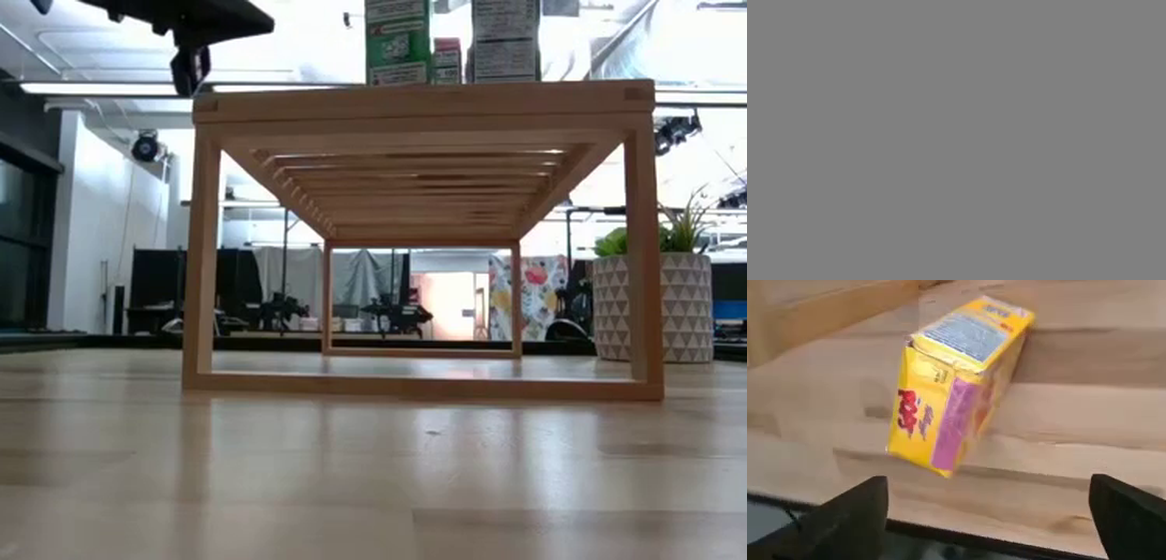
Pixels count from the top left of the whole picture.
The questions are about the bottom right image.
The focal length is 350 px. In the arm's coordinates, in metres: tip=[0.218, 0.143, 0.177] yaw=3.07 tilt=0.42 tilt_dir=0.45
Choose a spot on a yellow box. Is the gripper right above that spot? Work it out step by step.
Yellow box: at (958, 381)
Going straight down, the gripper lands at: (1064, 328)
Gap right in the picture ≈ -0.034 m
Gap up in the picture ≈ 0.006 m (as if seen from straight overhead; perspective puts the point's pixel below the landing spot)
Picture right, in the arm's axes = (cos(yaw), sin(yaw)) = (cos(3.07), sin(3.07)) = (-0.997, 0.072)
Picture up, in the arm's axes = (-sin(yaw), cos(yaw)) = (-0.072, -0.997)
Move = gap right × picture right + gap up × picture up = -0.034 × (-0.997, 0.072) + 0.006 × (-0.072, -0.997) = (0.033, -0.008) m
New position = tip + move = (0.218, 0.143) + (0.033, -0.008) = (0.251, 0.135) m
Distance to move = √(0.033² + (-0.008)²) = 0.034 m
Lined up (within 0.02 m)? 0.034 ≥ 0.02, so no
